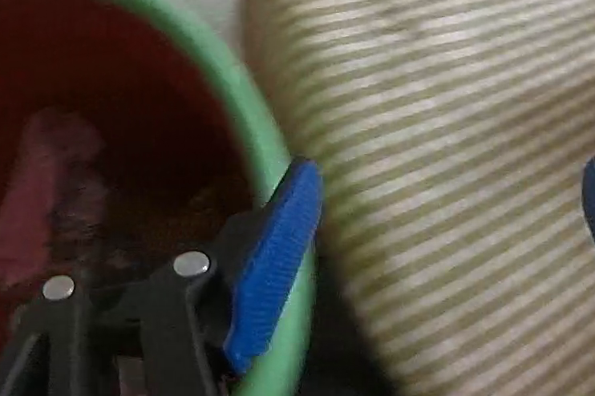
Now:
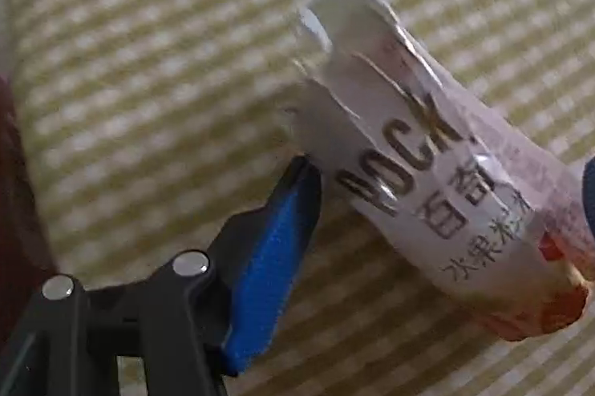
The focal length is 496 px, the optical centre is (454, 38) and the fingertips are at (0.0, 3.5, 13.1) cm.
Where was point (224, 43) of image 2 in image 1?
[493, 144]
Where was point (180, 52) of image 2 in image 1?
[465, 149]
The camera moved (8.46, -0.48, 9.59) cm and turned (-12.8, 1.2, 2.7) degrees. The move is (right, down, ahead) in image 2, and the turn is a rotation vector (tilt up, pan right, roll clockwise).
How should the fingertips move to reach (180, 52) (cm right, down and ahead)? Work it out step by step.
Match in image 1: (465, 149)
Lens distortion: too large to triangulate
Depth ≈ 13.3 cm
Right of the camera ≈ -8.3 cm
Down from the camera ≈ 0.4 cm
From the fingertips = (right, down, depth) - fingertips = (-8.3, 0.4, 13.3) - (0.0, 3.5, 13.1) = (-8.3, -3.1, 0.2) cm
If I closed now, would that point be between the fingertips? no
